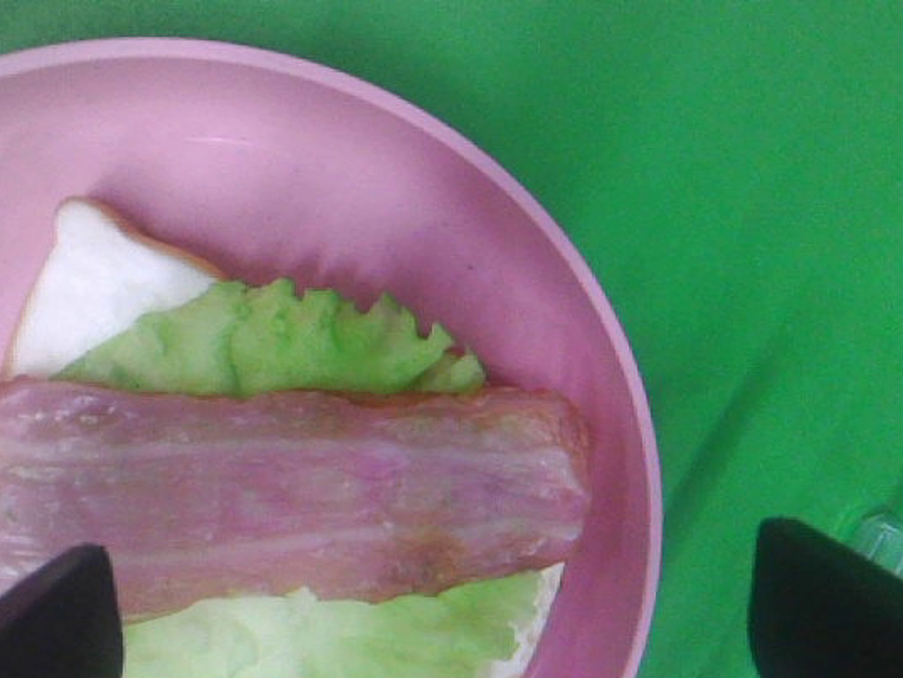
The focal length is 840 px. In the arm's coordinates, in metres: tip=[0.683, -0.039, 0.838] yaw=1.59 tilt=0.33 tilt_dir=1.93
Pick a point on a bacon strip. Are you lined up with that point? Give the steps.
Bacon strip: pixel (359, 497)
Spot straight below the gripper: (338, 465)
Gap right in the picture ≈ 0.004 m
Gap up in the picture ≈ -0.006 m
Picture right, in the arm's axes = (cos(yaw), sin(yaw)) = (cos(1.59), sin(1.59)) = (-0.019, 1.000)
Picture up, in the arm's axes = (-sin(yaw), cos(yaw)) = (-1.000, -0.019)
Move = gap right × picture right + gap up × picture up = 0.004 × (-0.019, 1.000) + (-0.006) × (-1.000, -0.019) = (0.006, 0.004) m
Target = tip + move = (0.683, -0.039) + (0.006, 0.004) = (0.689, -0.035) m
Length of the move = √(0.006² + 0.004²) = 0.007 m
Lined up (within 0.02 m)? 0.007 < 0.02, so yes
